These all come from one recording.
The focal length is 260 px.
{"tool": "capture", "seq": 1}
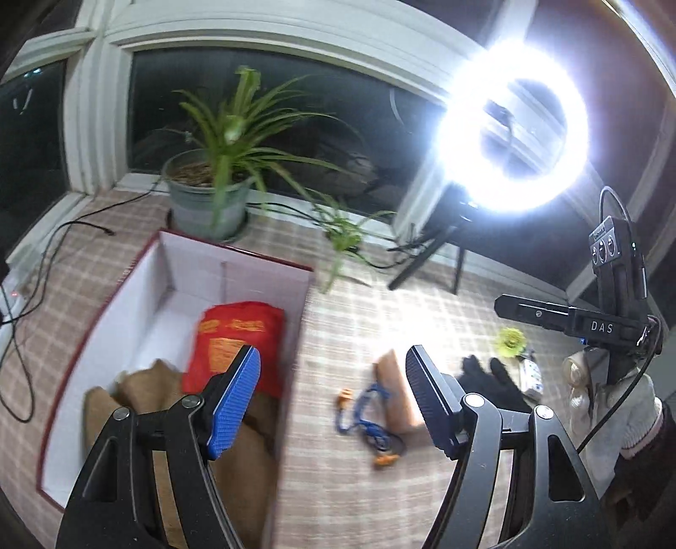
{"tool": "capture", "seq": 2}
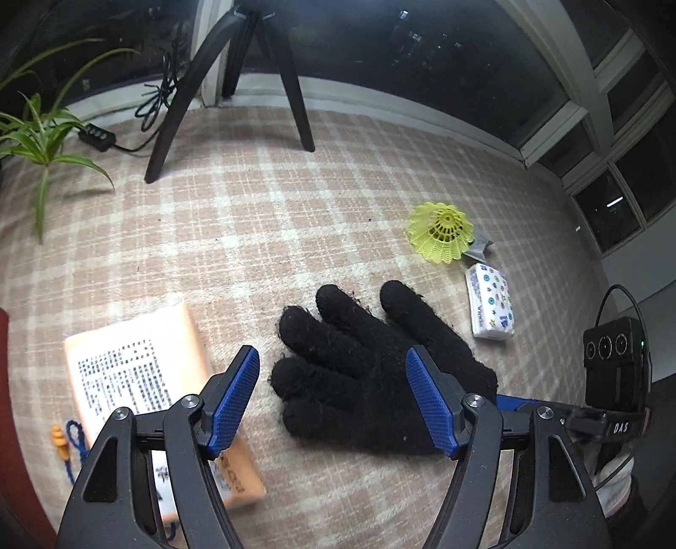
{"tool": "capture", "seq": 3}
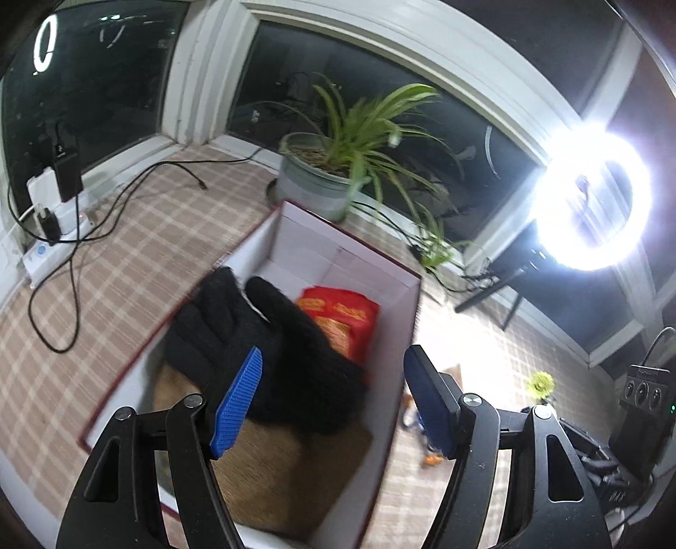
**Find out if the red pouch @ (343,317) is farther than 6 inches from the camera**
yes

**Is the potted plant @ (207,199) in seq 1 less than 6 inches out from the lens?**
no

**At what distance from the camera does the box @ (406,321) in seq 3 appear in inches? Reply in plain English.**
Somewhere near 10.2 inches.

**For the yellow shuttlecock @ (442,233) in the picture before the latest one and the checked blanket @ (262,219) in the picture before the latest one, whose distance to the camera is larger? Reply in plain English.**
The yellow shuttlecock is the farther one.

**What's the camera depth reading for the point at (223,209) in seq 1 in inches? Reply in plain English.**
13.2 inches from the camera.

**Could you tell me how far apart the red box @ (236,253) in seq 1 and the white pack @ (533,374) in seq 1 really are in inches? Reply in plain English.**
Estimated: 21.4 inches.

